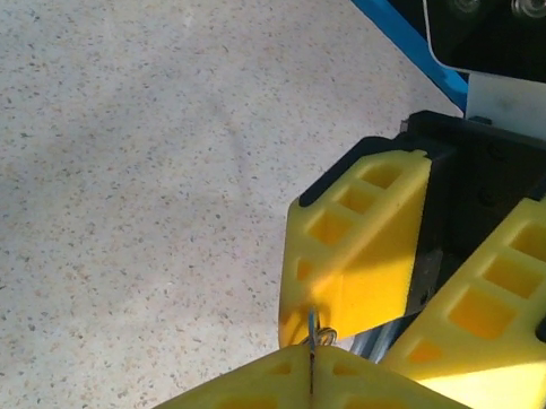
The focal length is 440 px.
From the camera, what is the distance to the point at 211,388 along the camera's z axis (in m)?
0.072

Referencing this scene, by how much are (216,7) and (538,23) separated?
0.379 metres

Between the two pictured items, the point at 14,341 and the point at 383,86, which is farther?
the point at 383,86

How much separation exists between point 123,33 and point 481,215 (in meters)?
0.338

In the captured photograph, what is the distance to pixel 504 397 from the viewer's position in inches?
3.12

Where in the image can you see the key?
(312,337)

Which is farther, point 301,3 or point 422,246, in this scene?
point 301,3

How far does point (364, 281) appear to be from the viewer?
0.386 ft

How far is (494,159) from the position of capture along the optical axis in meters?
0.127

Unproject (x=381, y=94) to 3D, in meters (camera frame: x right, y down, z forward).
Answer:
(0.123, -0.124, 0.491)

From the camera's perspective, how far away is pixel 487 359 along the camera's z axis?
0.079m

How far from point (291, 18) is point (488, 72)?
39.1cm

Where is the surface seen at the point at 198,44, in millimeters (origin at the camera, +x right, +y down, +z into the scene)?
(-67, -144, 404)

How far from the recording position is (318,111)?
439 mm

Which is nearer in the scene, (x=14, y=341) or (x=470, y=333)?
(x=470, y=333)

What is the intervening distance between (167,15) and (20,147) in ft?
0.584

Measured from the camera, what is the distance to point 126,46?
1.218ft

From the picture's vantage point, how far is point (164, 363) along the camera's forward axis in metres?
0.296
